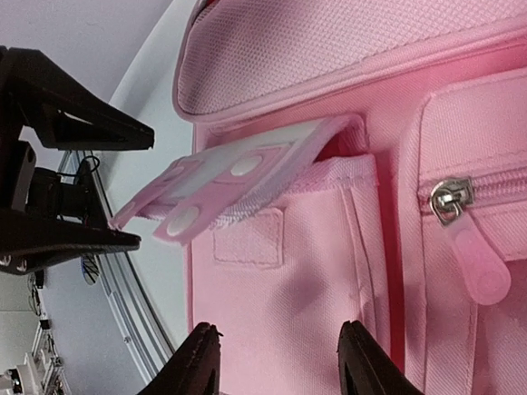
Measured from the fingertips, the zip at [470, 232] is 0.06 meters away.
